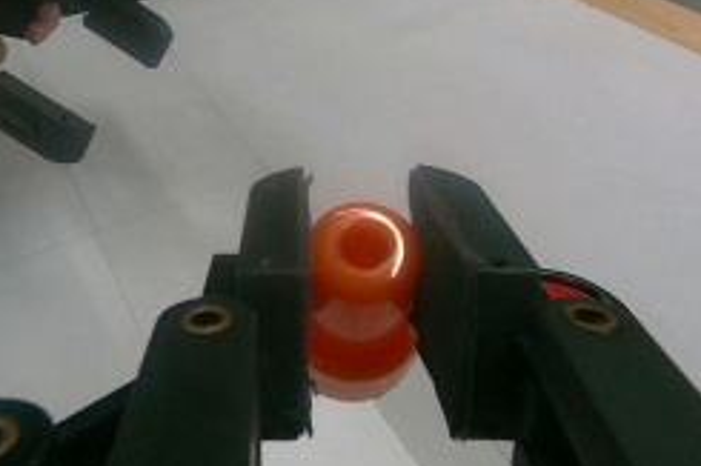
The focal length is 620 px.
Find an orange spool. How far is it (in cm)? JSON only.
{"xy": [361, 238], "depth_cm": 9.4}
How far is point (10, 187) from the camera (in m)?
0.33
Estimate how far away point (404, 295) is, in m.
0.09
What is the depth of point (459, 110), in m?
0.37
